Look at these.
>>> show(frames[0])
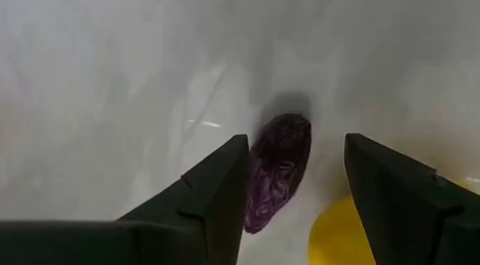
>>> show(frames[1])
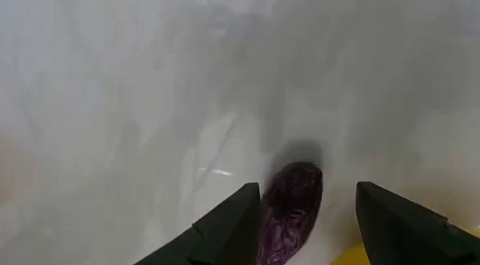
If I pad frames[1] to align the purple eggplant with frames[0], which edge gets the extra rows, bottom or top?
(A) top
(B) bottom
B
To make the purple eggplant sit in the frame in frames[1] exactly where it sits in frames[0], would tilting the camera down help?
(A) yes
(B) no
A
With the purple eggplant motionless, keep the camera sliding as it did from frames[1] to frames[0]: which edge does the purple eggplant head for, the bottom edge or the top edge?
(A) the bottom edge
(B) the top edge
B
